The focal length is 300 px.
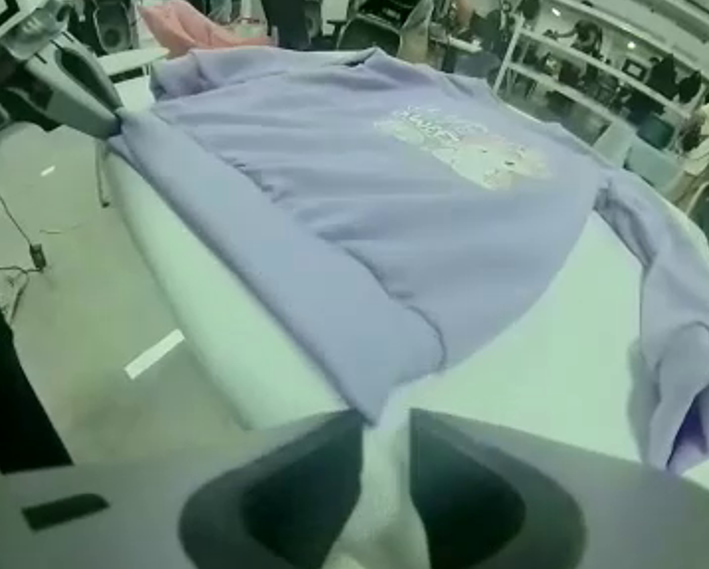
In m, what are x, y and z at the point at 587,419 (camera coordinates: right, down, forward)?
(0.142, 0.087, 0.147)

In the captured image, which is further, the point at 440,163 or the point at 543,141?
the point at 543,141

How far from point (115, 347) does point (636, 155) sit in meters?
2.982

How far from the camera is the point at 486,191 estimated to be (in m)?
0.228

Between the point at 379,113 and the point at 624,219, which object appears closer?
the point at 624,219

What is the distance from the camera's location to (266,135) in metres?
0.247

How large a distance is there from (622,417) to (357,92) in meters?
0.438

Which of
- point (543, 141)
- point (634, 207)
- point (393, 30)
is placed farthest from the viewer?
point (393, 30)

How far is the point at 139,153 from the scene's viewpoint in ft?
0.703

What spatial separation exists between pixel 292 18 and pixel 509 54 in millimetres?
2111

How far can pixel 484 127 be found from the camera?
1.172 ft

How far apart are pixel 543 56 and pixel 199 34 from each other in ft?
12.829

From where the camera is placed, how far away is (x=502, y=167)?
0.272 m

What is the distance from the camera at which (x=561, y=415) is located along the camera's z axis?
5.84 inches

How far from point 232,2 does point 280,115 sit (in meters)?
4.727

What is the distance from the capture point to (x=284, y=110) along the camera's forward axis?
28.4 centimetres

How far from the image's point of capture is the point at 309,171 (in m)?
0.220

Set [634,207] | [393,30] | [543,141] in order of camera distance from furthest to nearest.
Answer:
1. [393,30]
2. [543,141]
3. [634,207]

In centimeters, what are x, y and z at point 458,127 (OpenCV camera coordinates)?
(13.1, -20.1, 33.9)

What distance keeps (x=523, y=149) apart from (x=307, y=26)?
6.954 ft

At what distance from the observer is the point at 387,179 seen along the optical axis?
0.226 m

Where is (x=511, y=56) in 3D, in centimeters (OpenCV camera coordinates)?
(164.4, -244.0, 242.8)
